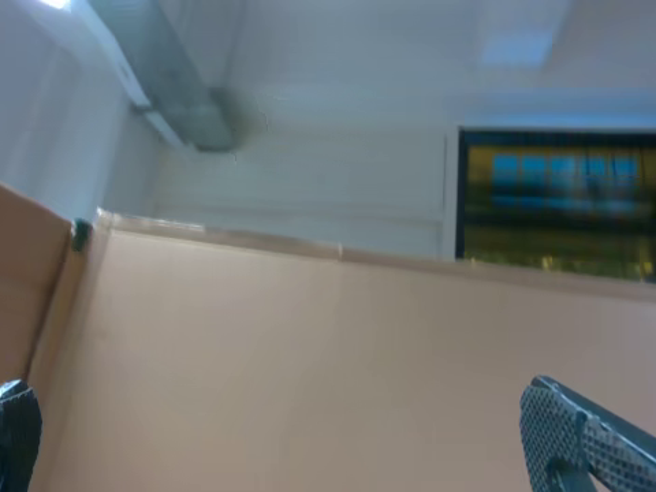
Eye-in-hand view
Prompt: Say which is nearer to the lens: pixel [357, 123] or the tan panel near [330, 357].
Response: The tan panel near [330, 357].

